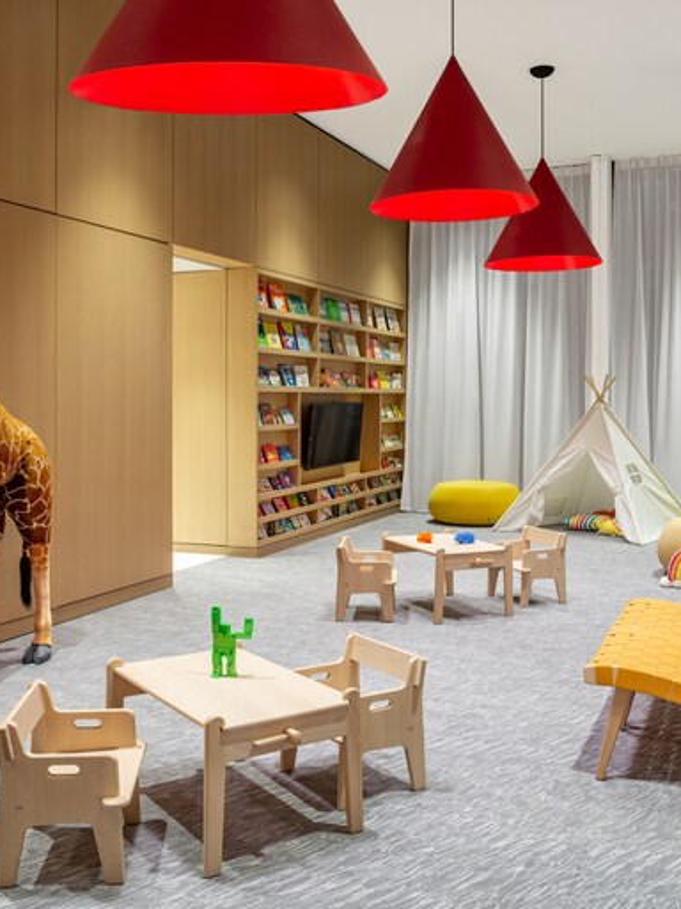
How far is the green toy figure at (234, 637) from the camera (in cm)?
299.0
